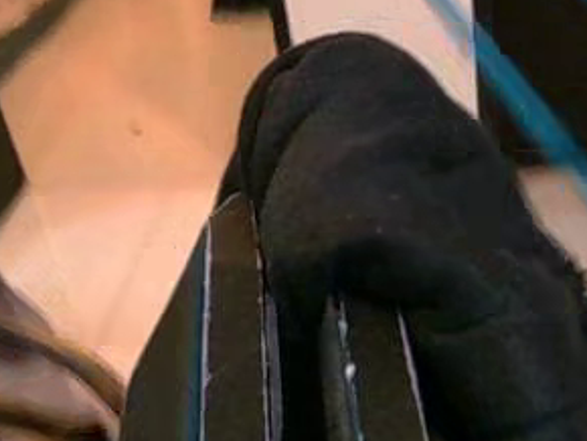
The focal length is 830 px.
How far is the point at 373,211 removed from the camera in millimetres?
86

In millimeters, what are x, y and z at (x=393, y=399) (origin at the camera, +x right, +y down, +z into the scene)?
(8, 15, 73)

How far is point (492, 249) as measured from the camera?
0.090 m

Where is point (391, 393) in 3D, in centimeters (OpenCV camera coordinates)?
(0.8, 1.4, 7.4)

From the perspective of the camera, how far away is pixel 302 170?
96 millimetres

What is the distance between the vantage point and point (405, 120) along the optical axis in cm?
10.0

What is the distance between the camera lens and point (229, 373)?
0.236 feet

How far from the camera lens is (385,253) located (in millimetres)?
82

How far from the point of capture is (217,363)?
73 millimetres

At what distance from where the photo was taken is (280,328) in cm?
8.1

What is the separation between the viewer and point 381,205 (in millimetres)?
87
